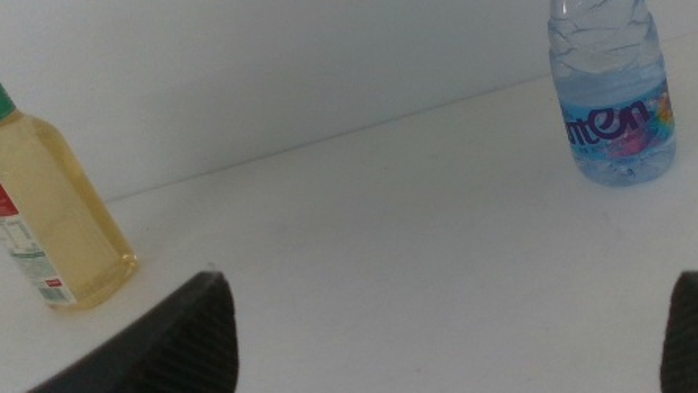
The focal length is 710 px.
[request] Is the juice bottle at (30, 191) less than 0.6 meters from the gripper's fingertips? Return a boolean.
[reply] true
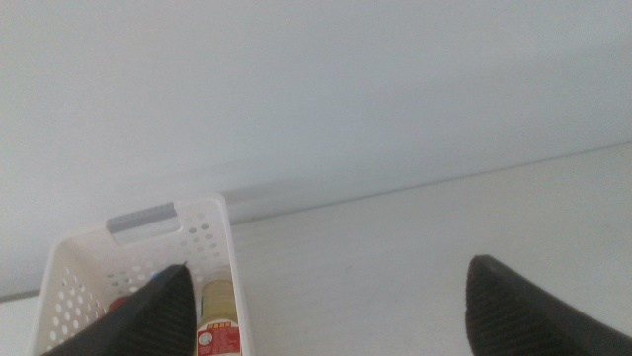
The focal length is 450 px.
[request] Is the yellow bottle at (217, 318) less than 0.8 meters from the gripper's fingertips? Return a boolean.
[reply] true
